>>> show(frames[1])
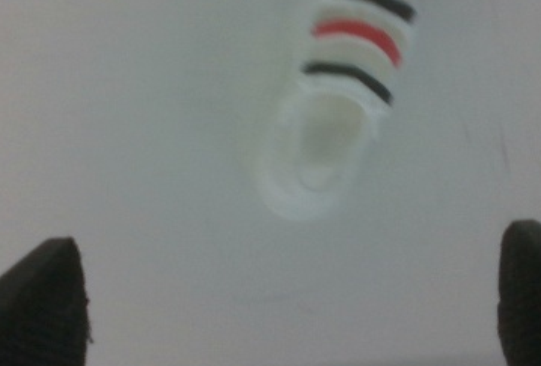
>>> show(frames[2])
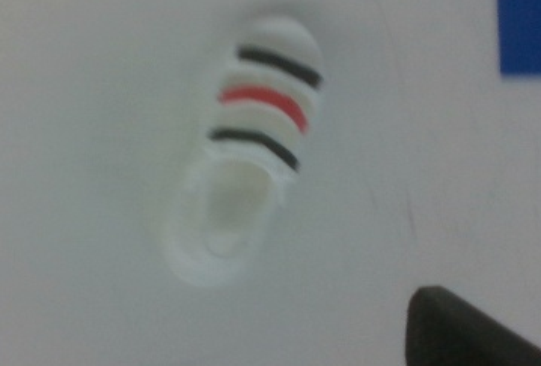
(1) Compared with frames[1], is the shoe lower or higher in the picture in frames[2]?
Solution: Lower.
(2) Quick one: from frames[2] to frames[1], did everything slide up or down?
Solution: Up.
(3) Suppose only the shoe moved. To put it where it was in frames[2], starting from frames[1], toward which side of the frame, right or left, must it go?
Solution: Left.
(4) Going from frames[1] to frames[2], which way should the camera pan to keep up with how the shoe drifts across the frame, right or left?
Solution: Left.
